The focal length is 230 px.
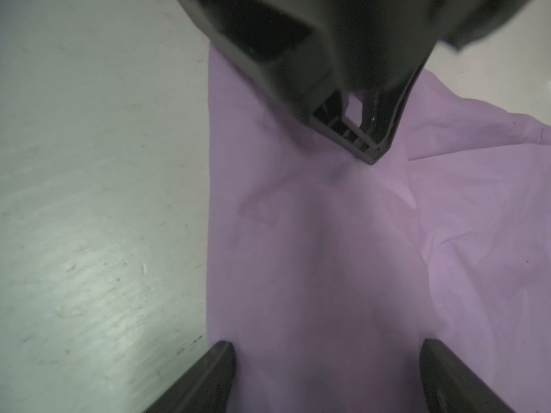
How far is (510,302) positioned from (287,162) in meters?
0.16

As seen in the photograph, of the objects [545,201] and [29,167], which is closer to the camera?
[29,167]

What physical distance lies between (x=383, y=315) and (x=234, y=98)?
0.406ft

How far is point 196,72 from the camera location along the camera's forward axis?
12.2 centimetres

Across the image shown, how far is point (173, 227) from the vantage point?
0.353ft

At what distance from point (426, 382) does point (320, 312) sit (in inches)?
1.82

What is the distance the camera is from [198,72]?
0.12 meters

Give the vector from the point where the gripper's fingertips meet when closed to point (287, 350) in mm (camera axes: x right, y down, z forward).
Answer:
(-12, 4, 4)

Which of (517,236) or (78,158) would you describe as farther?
(517,236)

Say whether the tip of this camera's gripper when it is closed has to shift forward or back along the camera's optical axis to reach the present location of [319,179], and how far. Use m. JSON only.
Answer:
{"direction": "forward", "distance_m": 0.024}

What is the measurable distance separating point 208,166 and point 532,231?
0.689ft

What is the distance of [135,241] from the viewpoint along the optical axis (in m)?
0.10

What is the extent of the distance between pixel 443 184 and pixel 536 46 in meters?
0.28

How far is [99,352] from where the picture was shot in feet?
0.31

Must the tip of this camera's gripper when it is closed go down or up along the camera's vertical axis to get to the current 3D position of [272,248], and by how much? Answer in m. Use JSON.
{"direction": "up", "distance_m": 0.035}

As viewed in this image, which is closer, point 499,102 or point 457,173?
point 457,173

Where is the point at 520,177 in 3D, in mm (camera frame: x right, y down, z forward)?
(169, -19, 140)

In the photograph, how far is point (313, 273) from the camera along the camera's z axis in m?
0.11

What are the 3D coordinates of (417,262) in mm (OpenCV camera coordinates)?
(74, 28, 112)

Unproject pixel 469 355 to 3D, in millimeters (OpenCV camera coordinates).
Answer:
(104, 75, 110)

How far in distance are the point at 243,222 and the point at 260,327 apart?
0.141 ft

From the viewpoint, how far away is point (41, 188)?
0.10m

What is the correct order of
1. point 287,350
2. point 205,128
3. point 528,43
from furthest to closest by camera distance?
1. point 528,43
2. point 205,128
3. point 287,350

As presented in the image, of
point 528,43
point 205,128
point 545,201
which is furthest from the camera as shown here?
point 528,43

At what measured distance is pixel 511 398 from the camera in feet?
0.37

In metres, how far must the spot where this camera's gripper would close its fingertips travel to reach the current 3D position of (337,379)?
0.02

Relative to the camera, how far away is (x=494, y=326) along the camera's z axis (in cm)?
11.7
